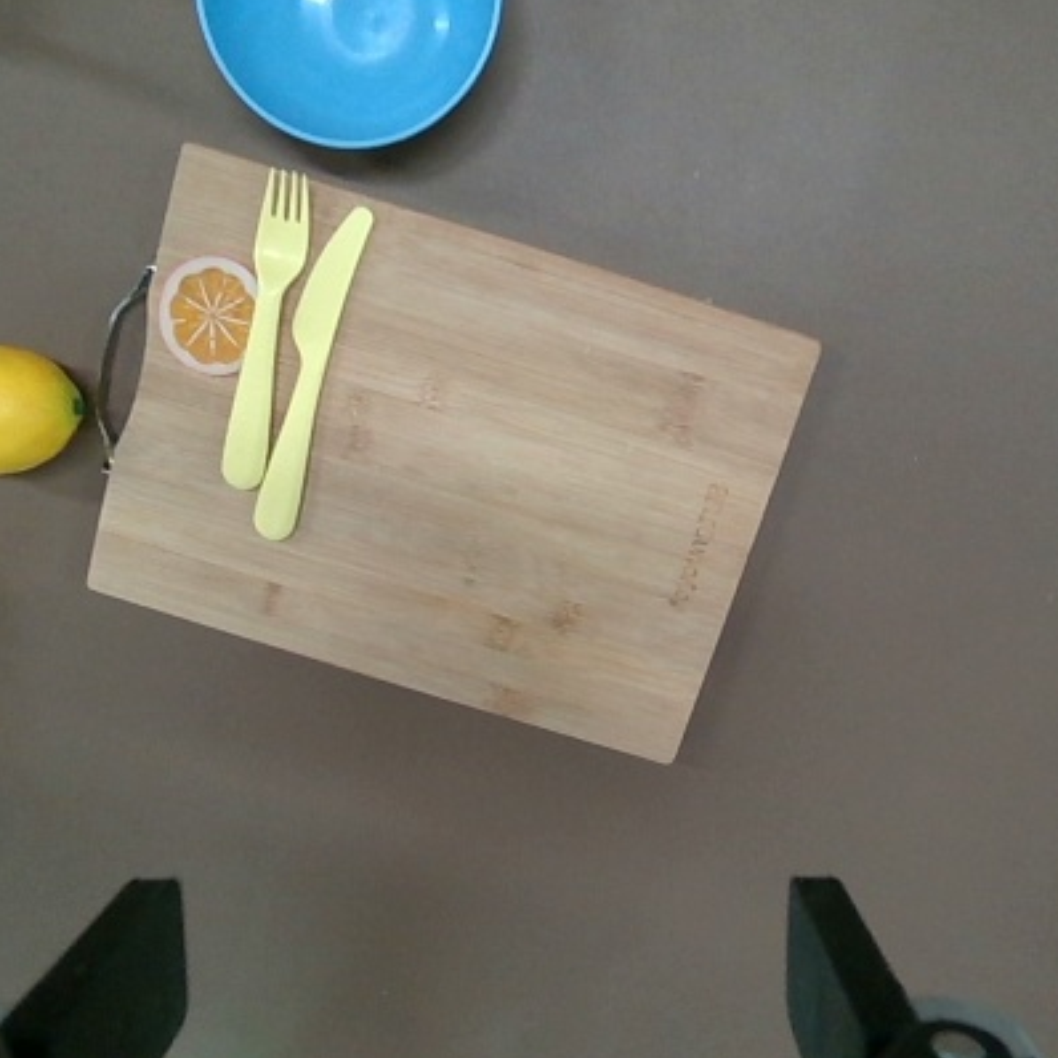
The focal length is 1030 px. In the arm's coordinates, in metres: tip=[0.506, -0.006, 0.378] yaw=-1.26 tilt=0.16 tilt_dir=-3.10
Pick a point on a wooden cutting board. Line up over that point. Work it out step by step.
Wooden cutting board: at (554, 434)
Going straight down, the gripper lands at: (563, 460)
Offset right in the image ≈ -0.004 m
Offset up in the image ≈ 0.013 m
Image right, in the arm's axes = (cos(yaw), sin(yaw)) = (cos(-1.26), sin(-1.26)) = (0.306, -0.952)
Image up, in the arm's axes = (-sin(yaw), cos(yaw)) = (0.952, 0.306)
Move = offset right · image right + offset up · image up = -0.004 · (0.306, -0.952) + 0.013 · (0.952, 0.306) = (0.011, 0.008) m
Target = tip + move = (0.506, -0.006) + (0.011, 0.008) = (0.517, 0.002) m
Length of the move = √(0.011² + 0.008²) = 0.014 m
Lined up before the move (within 0.02 m)? 0.014 < 0.02, so yes
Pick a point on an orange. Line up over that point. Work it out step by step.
Orange: at (206, 312)
Going straight down, the gripper lands at: (563, 460)
Offset right in the image ≈ -0.176 m
Offset up in the image ≈ 0.077 m
Image right, in the arm's axes = (cos(yaw), sin(yaw)) = (cos(-1.26), sin(-1.26)) = (0.306, -0.952)
Image up, in the arm's axes = (-sin(yaw), cos(yaw)) = (0.952, 0.306)
Move = offset right · image right + offset up · image up = -0.176 · (0.306, -0.952) + 0.077 · (0.952, 0.306) = (0.019, 0.191) m
Target = tip + move = (0.506, -0.006) + (0.019, 0.191) = (0.525, 0.185) m
Length of the move = √(0.019² + 0.191²) = 0.192 m
Lined up before the move (within 0.02 m)? 0.192 ≥ 0.02, so no
